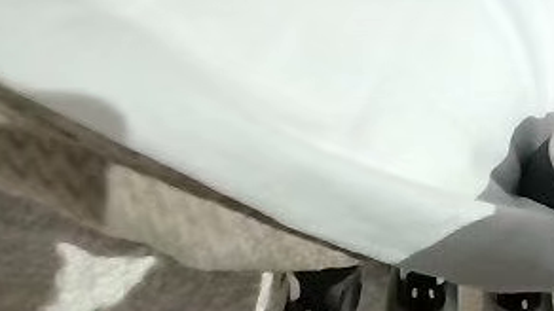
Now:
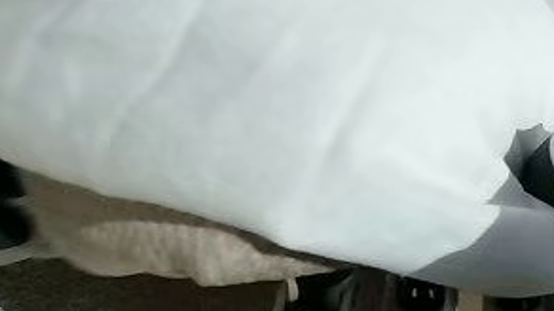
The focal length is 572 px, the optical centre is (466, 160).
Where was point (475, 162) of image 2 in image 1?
moved
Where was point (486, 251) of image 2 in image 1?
moved
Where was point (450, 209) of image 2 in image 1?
moved
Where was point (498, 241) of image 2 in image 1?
moved
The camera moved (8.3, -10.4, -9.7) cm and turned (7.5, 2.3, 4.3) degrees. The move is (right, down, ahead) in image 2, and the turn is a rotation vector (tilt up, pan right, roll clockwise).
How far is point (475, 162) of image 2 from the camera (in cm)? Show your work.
In image 1: it moved, so can't triangulate
Estimated depth ≈ 10.7 cm
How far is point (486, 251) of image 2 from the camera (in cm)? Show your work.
In image 1: it moved, so can't triangulate
Estimated depth ≈ 10.6 cm
